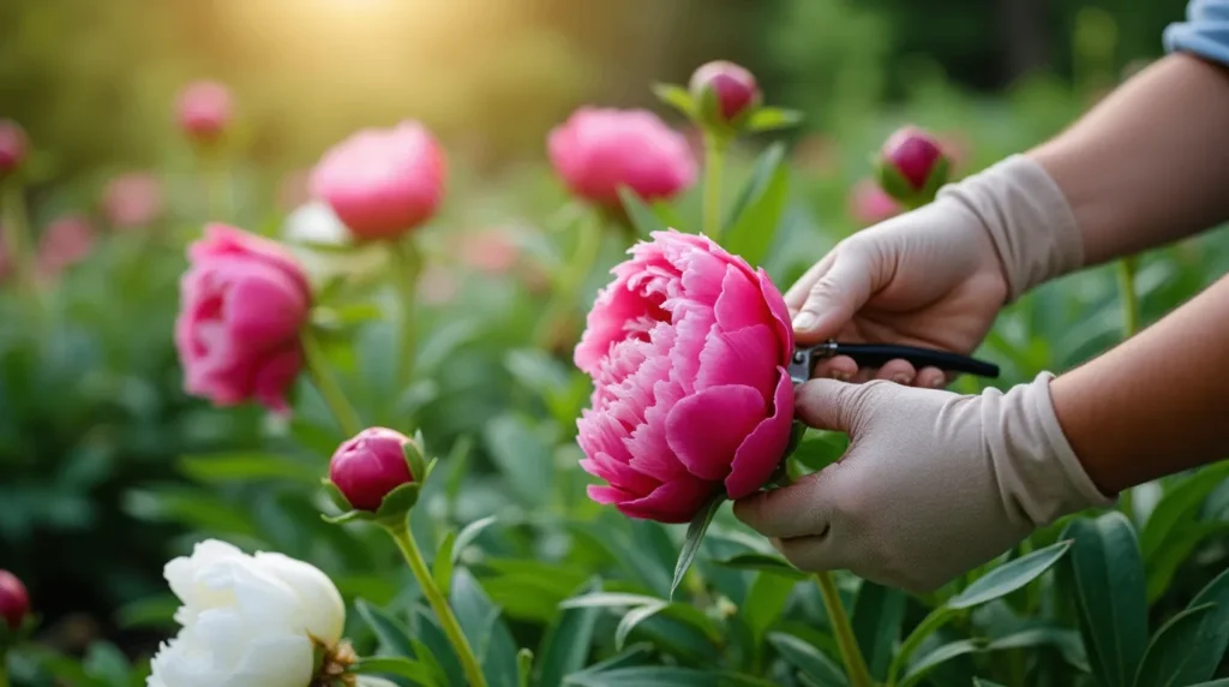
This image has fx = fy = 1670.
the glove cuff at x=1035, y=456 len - 7.1 cm
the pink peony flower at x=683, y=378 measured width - 15.0 cm
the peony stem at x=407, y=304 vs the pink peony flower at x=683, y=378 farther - The peony stem
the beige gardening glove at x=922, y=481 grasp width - 10.6 cm
